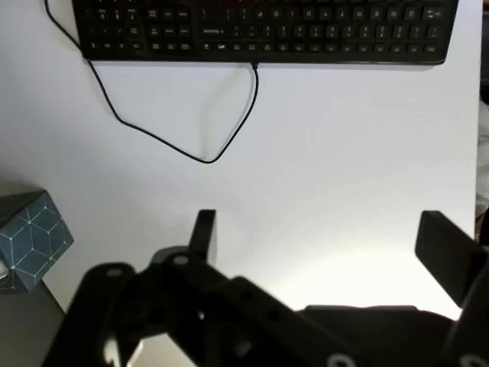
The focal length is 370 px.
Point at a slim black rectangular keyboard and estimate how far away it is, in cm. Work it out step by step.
Position in the image: (263, 31)
Endpoints: (78, 32), (451, 32)
Size in pixels = 451 - 78 = 373 px
Real size: about 44.8 cm
Distance from the camera = focal length * real size / size in pixels = 370 * 44.8 / 373 = 44.4 cm
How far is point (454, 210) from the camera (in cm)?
55.8
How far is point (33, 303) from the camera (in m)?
0.75
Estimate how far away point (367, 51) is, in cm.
44.6
